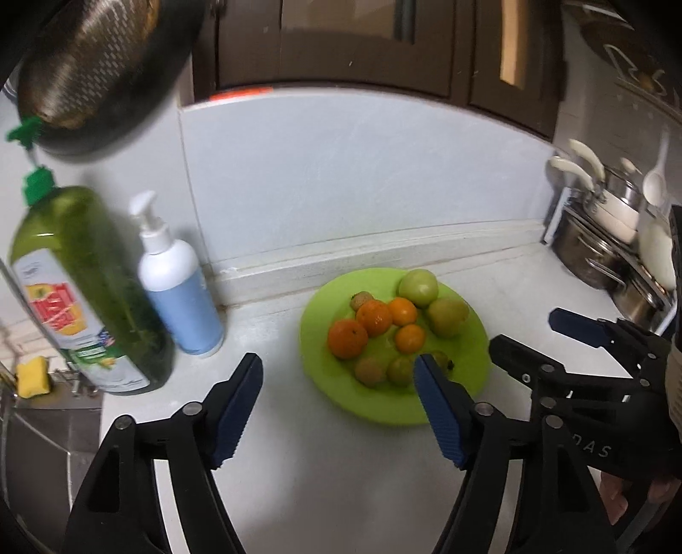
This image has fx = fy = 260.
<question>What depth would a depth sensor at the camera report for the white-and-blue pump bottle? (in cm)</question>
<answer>19.1 centimeters.</answer>
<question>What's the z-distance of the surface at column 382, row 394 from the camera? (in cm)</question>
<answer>23.4 centimeters.</answer>
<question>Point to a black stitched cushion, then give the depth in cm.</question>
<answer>The camera can't see the black stitched cushion from here.</answer>
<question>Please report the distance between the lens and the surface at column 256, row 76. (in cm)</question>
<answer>22.2 centimeters.</answer>
